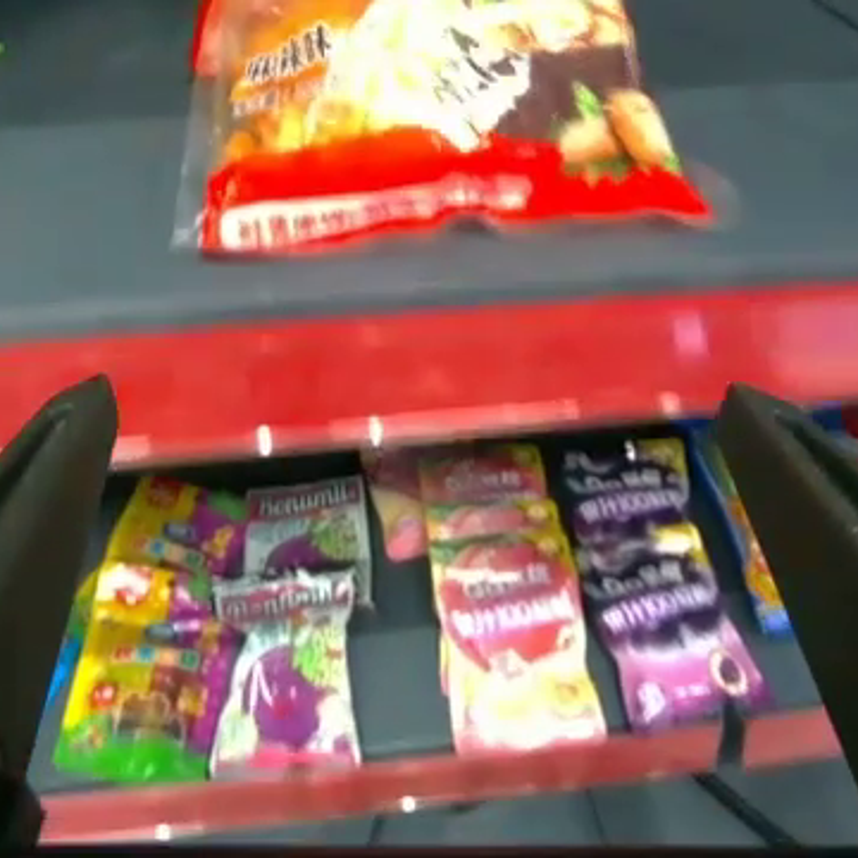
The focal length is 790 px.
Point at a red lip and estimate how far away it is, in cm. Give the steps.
Location: (387, 358)
Edges: (359, 318), (368, 439)
Span in the image = √((368 - 359)² + (439 - 318)²) = 121 px
Actual span ≈ 3.9 cm
Depth = focal length × actual span / span in the image = 790 × 3.9 / 121 = 25.5 cm
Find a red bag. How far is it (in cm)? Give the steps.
Location: (434, 117)
Edges: (189, 128), (668, 128)
Span in the image = 668 - 189 = 479 px
Actual span ≈ 16.7 cm
Depth = focal length × actual span / span in the image = 790 × 16.7 / 479 = 27.5 cm
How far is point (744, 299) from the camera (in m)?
0.25
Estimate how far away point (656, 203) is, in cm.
27.5
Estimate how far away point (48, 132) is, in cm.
33.3
